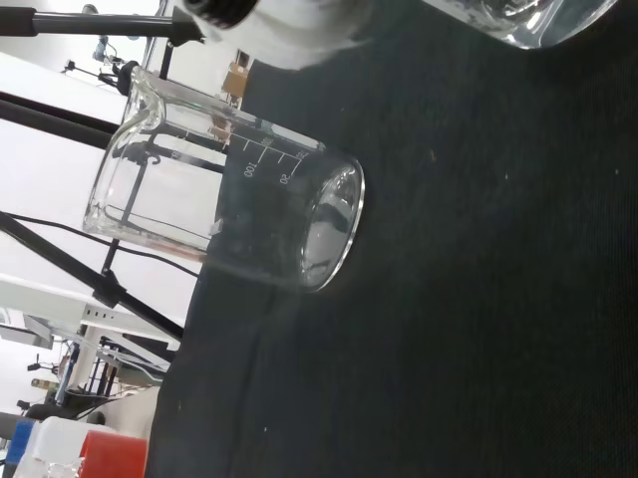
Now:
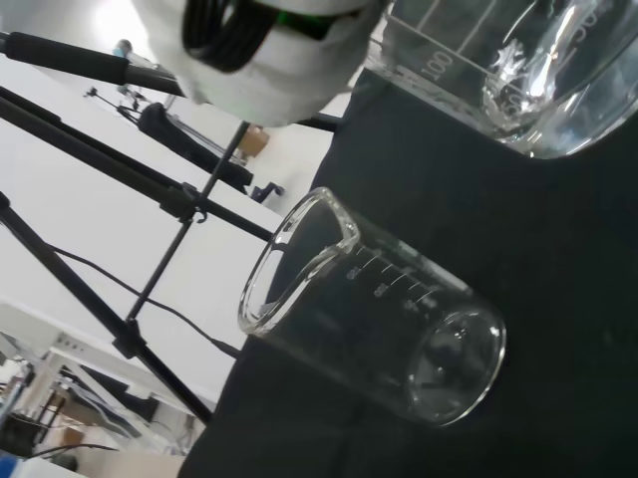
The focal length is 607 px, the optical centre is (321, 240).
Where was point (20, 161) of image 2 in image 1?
[2, 148]
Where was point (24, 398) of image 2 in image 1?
[73, 374]
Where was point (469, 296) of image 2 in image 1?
[321, 151]
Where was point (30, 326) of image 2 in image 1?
[56, 304]
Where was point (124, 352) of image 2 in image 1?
[105, 301]
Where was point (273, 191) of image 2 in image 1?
hidden
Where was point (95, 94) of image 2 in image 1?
[73, 67]
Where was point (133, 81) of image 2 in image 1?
[43, 29]
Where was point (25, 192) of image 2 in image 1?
[14, 177]
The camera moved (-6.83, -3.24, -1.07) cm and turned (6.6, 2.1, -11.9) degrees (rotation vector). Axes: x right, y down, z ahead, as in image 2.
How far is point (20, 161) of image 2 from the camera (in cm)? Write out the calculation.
Same point in image 1: (2, 148)
Lens distortion: small
Corrected for the turn = (2, 148) rotated by (-6.6, -2.1, 11.9) degrees = (-2, 151)
Shift in x = -2 - 20 = -22 px
Pixels from centre = -2 - 321 = -323 px
Depth = (focal length × move right - pixels from centre × move ahead) / shift = (607 × (-6.83) - (-323) × (-1.07)) / (-22) = (-4145.81 - 345.61) / (-22) = -4491.42 / (-22) = 204.2 cm
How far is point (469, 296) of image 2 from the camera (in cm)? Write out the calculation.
Same point in image 1: (321, 151)
Lens distortion: small
Corrected for the turn = (321, 151) rotated by (-6.6, -2.1, 11.9) degrees = (310, 221)
Shift in x = 310 - 469 = -159 px
Pixels from centre = 310 - 321 = -11 px
Depth = (focal length × move right - pixels from centre × move ahead) / shift = (607 × (-6.83) - (-11) × (-1.07)) / (-159) = (-4145.81 - 11.77) / (-159) = -4157.58 / (-159) = 26.1 cm
